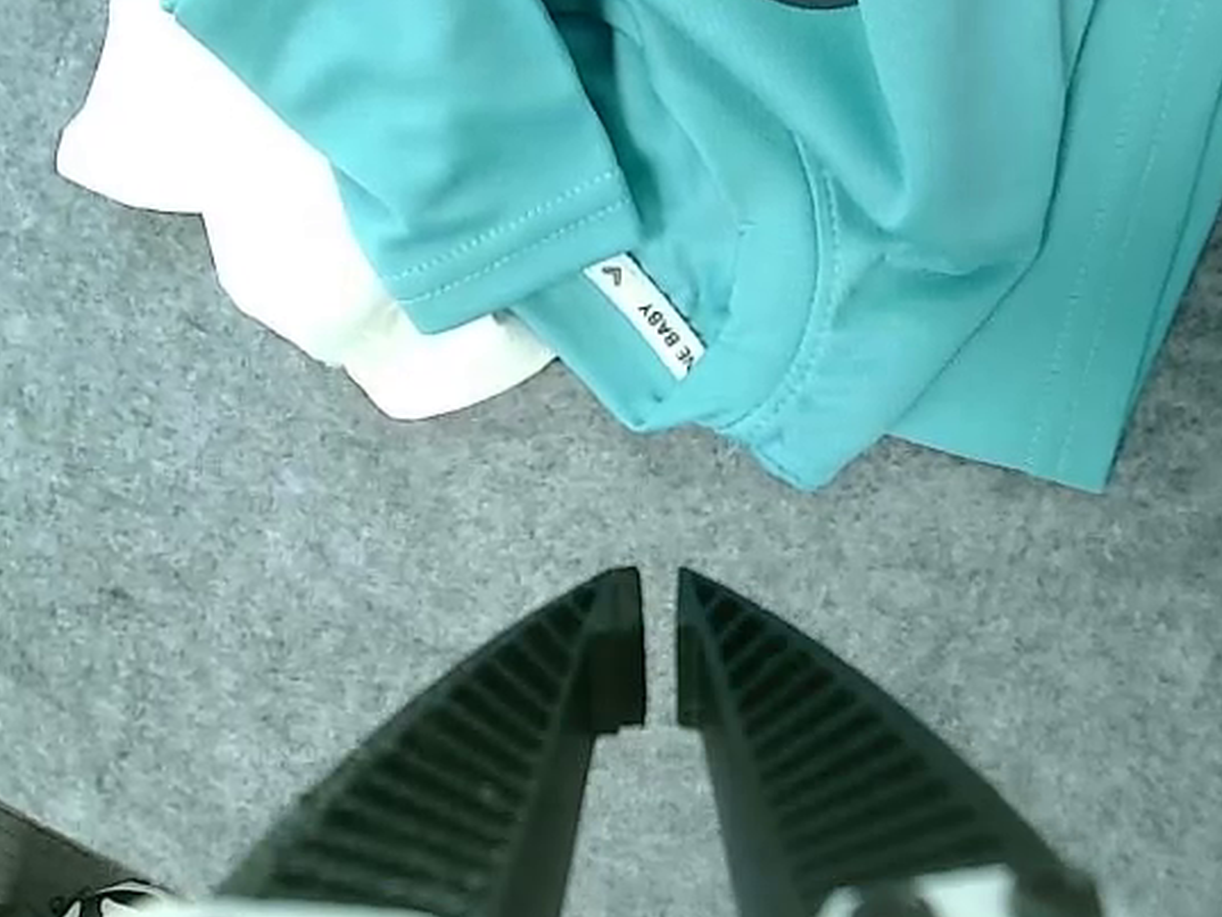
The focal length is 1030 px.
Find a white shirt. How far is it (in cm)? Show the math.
Position in the image: (137, 149)
Edge pixels: (110, 12), (425, 418)
Size in pixels = √((425 - 110)² + (418 - 12)²) = 514 px
Physical size ≈ 13.2 cm
Depth = focal length · physical size / size in pixels = 1030 · 13.2 / 514 = 26.5 cm
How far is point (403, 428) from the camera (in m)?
0.267
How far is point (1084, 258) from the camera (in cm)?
22.4
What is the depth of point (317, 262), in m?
0.228
